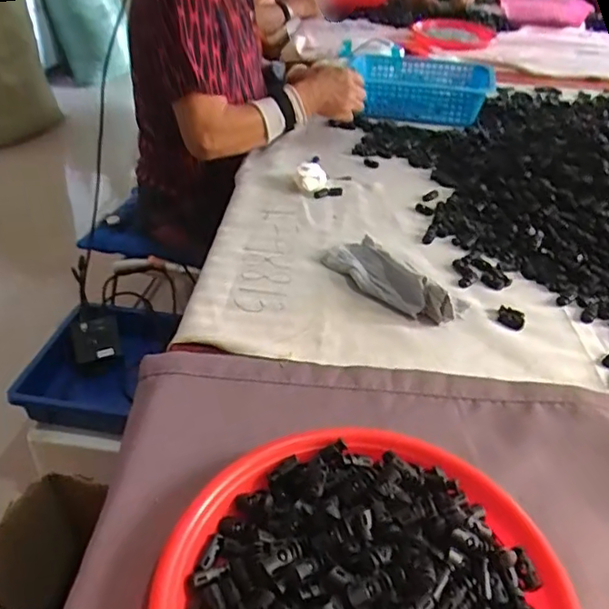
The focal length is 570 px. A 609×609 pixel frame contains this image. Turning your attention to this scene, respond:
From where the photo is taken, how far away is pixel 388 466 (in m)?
0.411

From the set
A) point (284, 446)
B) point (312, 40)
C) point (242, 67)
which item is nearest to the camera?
point (284, 446)

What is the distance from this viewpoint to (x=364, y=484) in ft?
1.330

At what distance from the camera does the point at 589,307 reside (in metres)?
0.641

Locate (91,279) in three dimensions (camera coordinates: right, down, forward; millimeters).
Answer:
(-410, -48, 1089)

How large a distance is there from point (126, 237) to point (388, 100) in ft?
1.936

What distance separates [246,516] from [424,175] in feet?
2.233

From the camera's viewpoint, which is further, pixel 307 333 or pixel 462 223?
pixel 462 223

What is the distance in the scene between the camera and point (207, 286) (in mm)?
655

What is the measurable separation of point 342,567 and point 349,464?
0.289 feet

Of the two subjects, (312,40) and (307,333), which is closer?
(307,333)

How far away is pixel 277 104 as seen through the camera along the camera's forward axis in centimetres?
96.6

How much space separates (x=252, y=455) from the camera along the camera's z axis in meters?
0.429

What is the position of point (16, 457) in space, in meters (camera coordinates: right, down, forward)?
(-0.513, 0.273, 1.008)

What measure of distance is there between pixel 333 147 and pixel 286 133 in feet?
0.369

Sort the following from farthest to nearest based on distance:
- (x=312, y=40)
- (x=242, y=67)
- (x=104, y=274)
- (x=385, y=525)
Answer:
1. (x=312, y=40)
2. (x=104, y=274)
3. (x=242, y=67)
4. (x=385, y=525)

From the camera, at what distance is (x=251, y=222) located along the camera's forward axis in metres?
0.786

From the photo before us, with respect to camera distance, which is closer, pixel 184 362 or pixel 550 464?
pixel 550 464

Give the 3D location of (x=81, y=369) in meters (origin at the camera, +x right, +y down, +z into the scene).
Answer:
(-0.376, 0.109, 0.952)

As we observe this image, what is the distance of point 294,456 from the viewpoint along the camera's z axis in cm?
43.4

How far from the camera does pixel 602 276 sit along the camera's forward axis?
0.662 meters

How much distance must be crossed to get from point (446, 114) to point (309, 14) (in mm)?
973

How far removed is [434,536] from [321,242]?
43.8 cm
